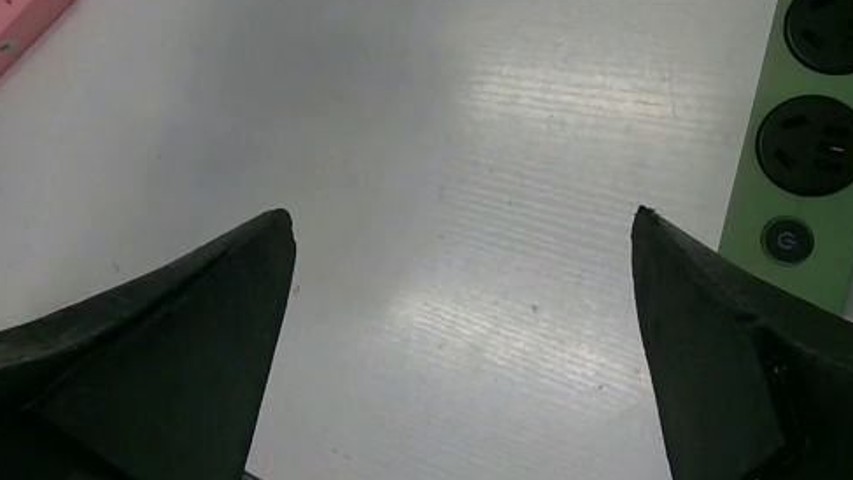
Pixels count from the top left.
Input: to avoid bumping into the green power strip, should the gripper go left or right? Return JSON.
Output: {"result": "left"}
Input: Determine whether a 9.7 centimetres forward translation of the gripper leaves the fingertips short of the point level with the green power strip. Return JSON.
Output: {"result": false}
